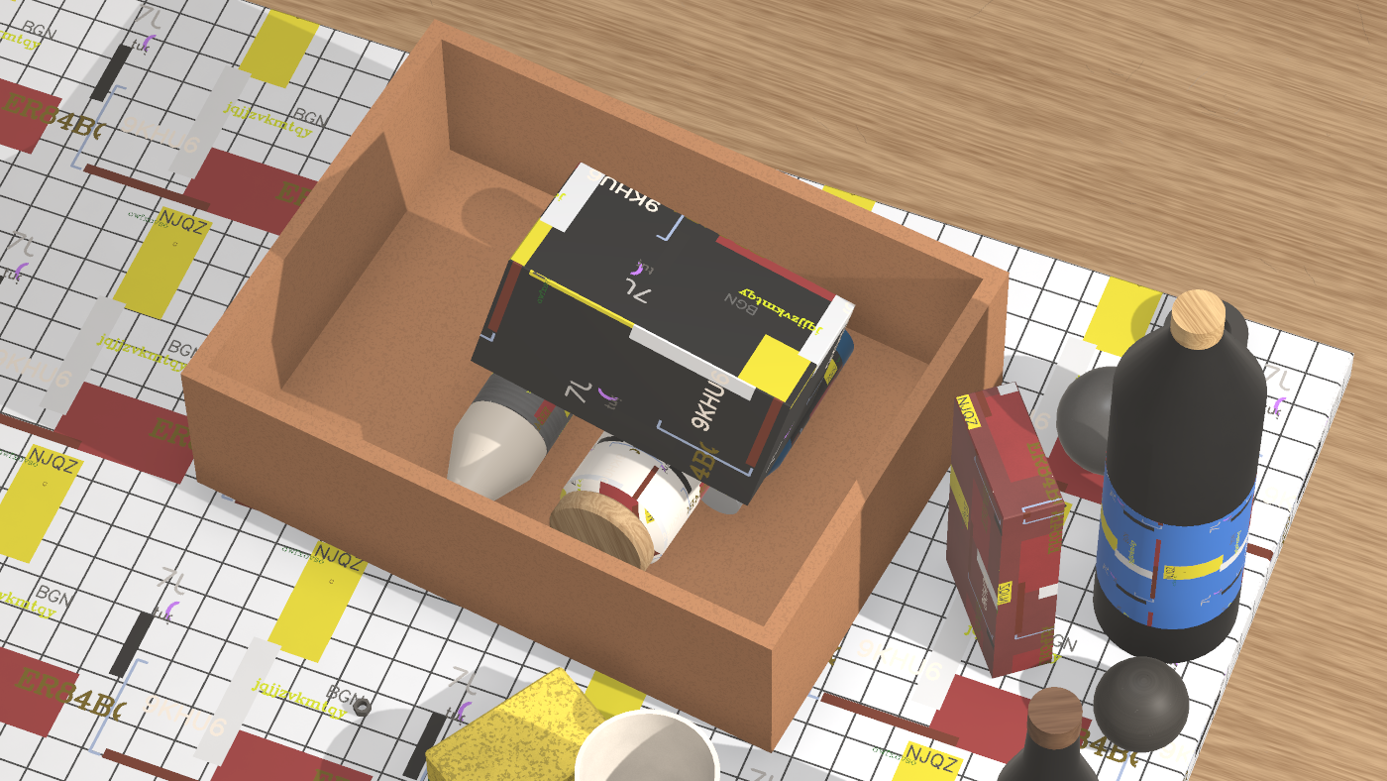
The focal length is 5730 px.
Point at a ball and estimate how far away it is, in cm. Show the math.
Pixel: (1141, 704)
Endpoints: (1107, 670), (1174, 738)
Apparent size = sqrt((1174 - 1107)^2 + (738 - 670)^2) = 95 px
Physical size ≈ 5.6 cm
Distance = focal length * physical size / apparent size = 5730 * 5.6 / 95 = 337.8 cm
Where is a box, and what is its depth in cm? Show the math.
Pixel: (662, 332)
Endpoints: (513, 254), (808, 409)
Apparent size = sqrt((808 - 513)^2 + (409 - 254)^2) = 333 px
Physical size ≈ 19.7 cm
Distance = focal length * physical size / apparent size = 5730 * 19.7 / 333 = 339.0 cm
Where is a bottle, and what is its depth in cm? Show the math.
Pixel: (1179, 485)
Endpoints: (1105, 469), (1255, 483)
Apparent size = sqrt((1255 - 1105)^2 + (483 - 469)^2) = 151 px
Physical size ≈ 8.6 cm
Distance = focal length * physical size / apparent size = 5730 * 8.6 / 151 = 326.3 cm
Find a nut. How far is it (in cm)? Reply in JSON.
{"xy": [362, 703], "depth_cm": 342.3}
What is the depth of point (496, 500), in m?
3.500
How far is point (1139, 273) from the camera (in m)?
4.594
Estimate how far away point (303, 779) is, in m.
3.397
